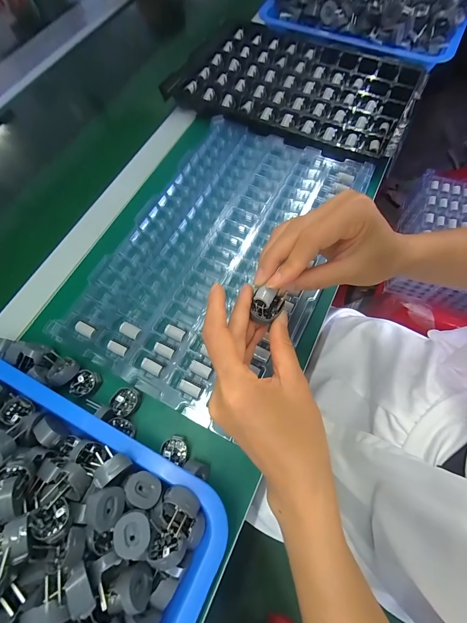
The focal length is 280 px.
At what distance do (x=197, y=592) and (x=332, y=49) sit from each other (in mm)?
698

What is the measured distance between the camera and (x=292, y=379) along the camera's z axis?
0.186m

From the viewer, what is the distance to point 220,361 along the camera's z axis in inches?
6.52

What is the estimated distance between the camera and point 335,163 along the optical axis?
1.184 feet

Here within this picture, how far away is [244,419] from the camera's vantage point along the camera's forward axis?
159 mm

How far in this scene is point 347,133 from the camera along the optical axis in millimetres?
384

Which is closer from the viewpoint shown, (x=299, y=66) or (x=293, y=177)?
(x=293, y=177)

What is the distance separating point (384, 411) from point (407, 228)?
394mm

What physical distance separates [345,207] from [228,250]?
16.3cm

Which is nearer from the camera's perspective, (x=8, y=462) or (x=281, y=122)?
(x=8, y=462)

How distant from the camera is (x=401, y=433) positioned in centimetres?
31.7

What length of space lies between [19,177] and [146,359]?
50.80 inches

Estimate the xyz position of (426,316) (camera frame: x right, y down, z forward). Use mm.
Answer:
(396, 10, 575)

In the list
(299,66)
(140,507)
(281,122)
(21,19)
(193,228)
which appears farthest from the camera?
(21,19)

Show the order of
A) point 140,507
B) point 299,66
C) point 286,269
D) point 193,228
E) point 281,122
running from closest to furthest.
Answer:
point 286,269 < point 140,507 < point 193,228 < point 281,122 < point 299,66

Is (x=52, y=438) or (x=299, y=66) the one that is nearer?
(x=52, y=438)

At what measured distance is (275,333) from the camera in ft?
0.668

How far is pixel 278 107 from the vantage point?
410 mm

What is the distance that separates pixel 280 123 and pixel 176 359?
14.09 inches

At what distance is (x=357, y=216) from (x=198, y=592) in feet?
0.971

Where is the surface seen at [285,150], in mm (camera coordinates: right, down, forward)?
(70, -218, 381)

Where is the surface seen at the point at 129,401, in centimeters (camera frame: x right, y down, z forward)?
(-10.4, 8.9, 27.9)

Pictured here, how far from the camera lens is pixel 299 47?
461mm
